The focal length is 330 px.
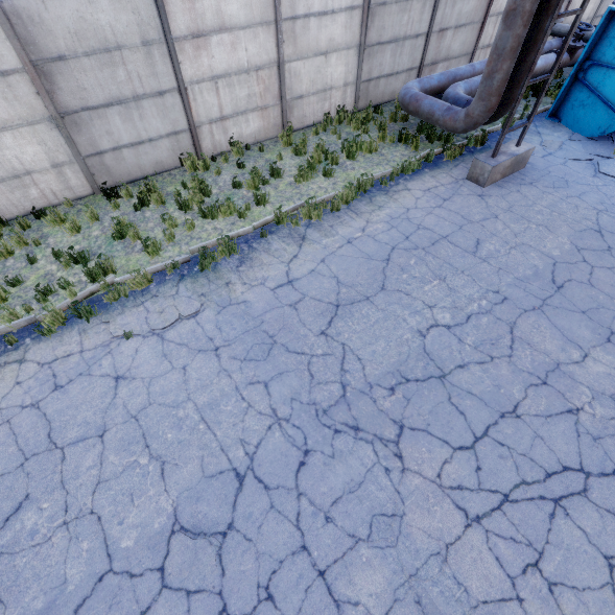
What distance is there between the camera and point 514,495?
4.23 metres

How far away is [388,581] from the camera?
3.69 meters

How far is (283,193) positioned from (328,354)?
16.3 feet

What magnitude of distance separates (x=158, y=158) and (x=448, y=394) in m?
9.15

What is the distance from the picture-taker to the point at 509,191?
865cm

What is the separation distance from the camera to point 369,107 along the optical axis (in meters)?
12.1

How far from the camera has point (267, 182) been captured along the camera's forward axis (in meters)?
8.93

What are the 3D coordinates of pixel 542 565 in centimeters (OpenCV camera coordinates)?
(268, 295, 377)

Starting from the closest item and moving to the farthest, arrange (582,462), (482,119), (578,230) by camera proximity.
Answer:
(582,462) < (578,230) < (482,119)

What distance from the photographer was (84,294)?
20.9ft

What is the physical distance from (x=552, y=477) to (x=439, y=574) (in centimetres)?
200

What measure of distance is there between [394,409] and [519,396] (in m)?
1.95

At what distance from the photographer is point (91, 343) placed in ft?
19.0

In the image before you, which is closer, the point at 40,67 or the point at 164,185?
the point at 40,67

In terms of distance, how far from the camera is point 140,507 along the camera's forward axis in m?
4.17

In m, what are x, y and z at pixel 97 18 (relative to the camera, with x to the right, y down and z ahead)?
(-4.24, -5.83, 6.83)

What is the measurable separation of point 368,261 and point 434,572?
5.16 meters

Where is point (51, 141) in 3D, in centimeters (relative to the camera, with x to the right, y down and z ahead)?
(-575, -372, 754)

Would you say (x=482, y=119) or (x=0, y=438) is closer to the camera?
(x=0, y=438)

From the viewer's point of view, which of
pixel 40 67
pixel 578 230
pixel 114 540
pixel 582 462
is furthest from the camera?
pixel 578 230

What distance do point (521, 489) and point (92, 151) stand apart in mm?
10804

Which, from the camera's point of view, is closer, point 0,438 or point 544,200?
point 0,438

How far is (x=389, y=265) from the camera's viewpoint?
6956mm
